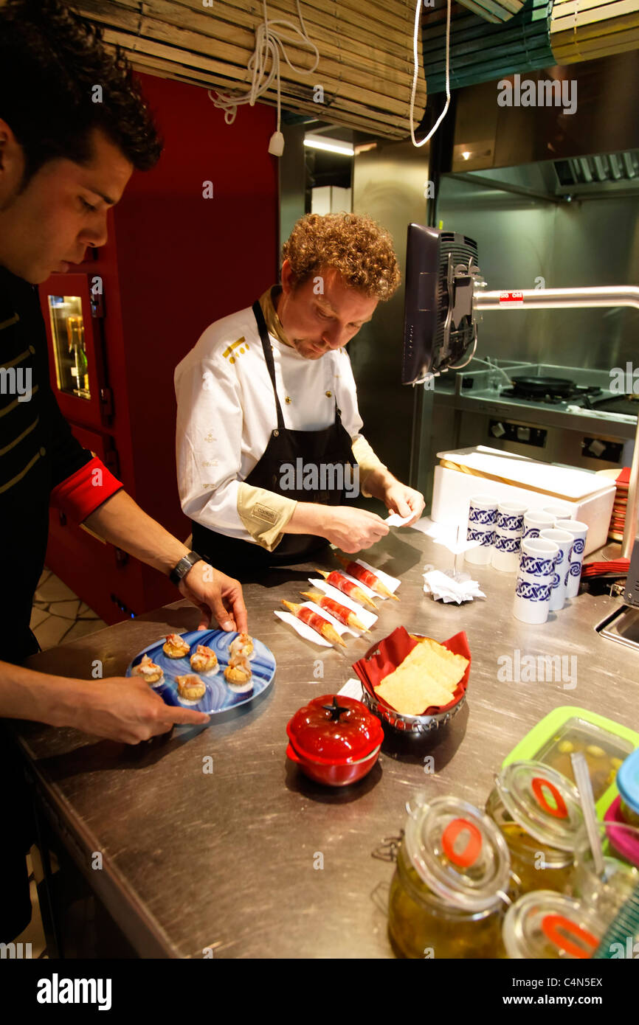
Depth order question: does the glass jar with clip lid at (448,882) come after the white styrofoam box at (521,487) going away from the camera?
A) Yes B) No

B

Say the depth of the red fabric liner at (398,655).
A) 193.8 inches B) 42.9 inches C) 91.1 inches

B

Could you tell me how far apart the surface at (613,18) and the glass jar with clip lid at (448,882) really are?
A) 118.4 inches B) 243.5 inches C) 169.8 inches D) 82.5 inches

D

Depth estimate for the flat screen monitor at (437,301), please.
A) 12.3 inches B) 50.3 inches C) 6.1 inches D) 24.9 inches

B

Is the surface at (44,102) more remote from the camera than the blue ceramic plate at (212,680)?
A) Yes B) No

B

Kindly provide the distance between the white styrofoam box at (521,487) and the surface at (603,748).
A) 16.4 inches B) 30.1 inches

B

